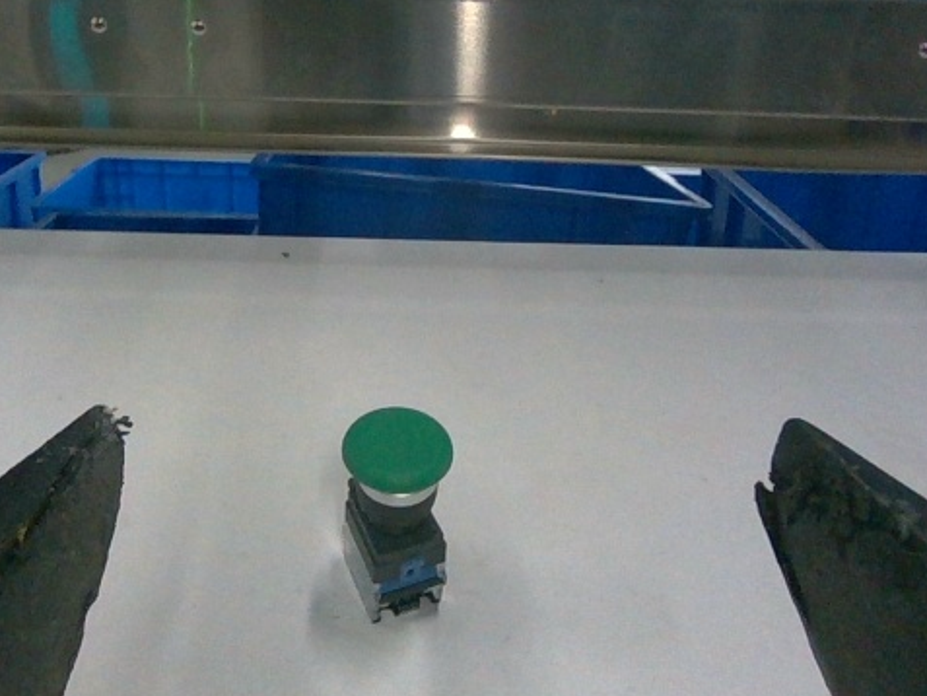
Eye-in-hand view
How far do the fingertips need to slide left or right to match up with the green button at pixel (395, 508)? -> 0.003 m to the left
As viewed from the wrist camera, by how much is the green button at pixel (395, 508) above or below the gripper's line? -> 0.131 m down
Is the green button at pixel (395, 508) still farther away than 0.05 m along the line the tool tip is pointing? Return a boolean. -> true
